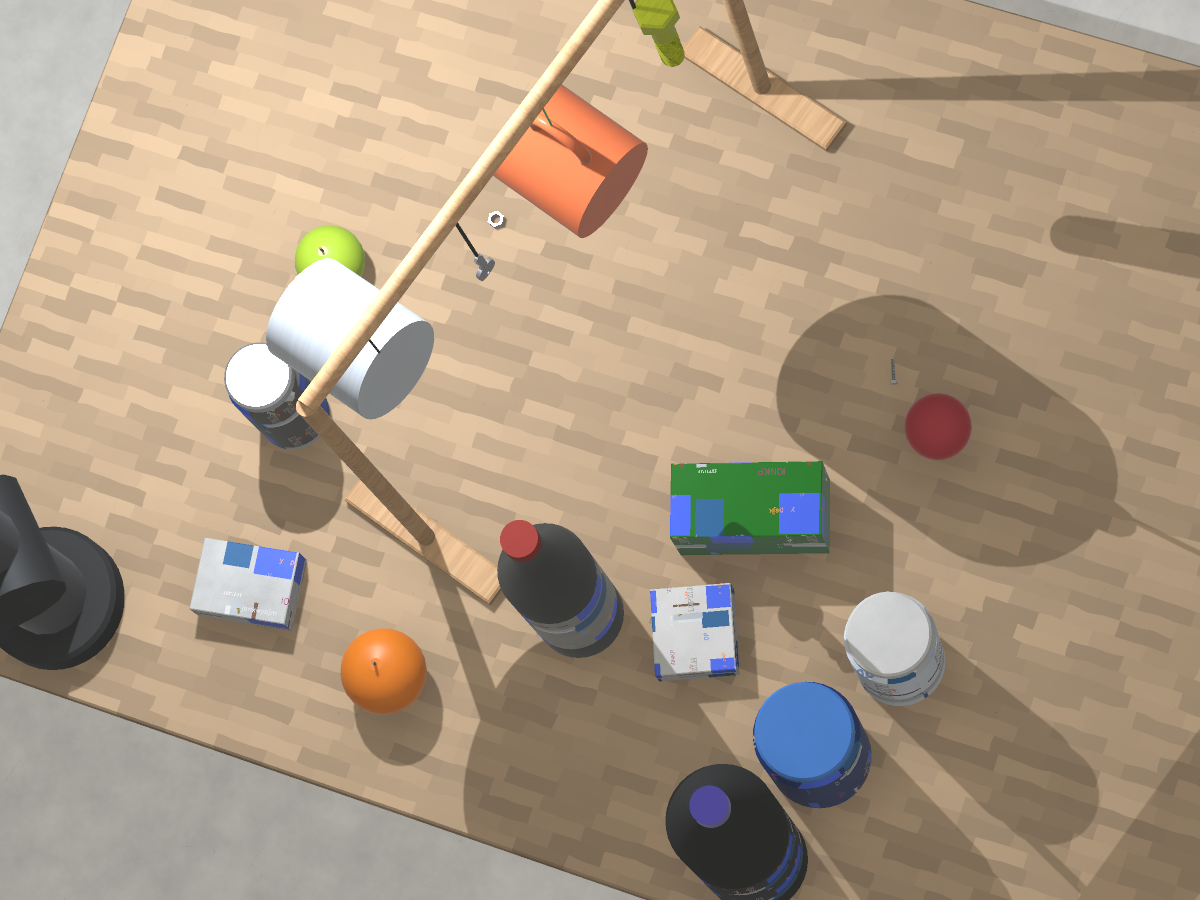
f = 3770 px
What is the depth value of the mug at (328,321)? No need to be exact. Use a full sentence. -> The distance from the camera to the mug at (328,321) is 289 cm.
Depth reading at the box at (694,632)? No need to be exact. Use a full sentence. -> The depth of the box at (694,632) is 317 cm.
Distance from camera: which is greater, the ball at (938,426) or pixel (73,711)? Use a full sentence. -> Between the ball at (938,426) and pixel (73,711), the object deeper in the scene is pixel (73,711).
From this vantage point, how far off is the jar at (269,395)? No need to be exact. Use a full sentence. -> Seen from the camera, the jar at (269,395) lies at a depth of 316 cm.
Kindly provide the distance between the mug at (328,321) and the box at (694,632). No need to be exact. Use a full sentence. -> The real-world distance between the mug at (328,321) and the box at (694,632) is approximately 47 cm.
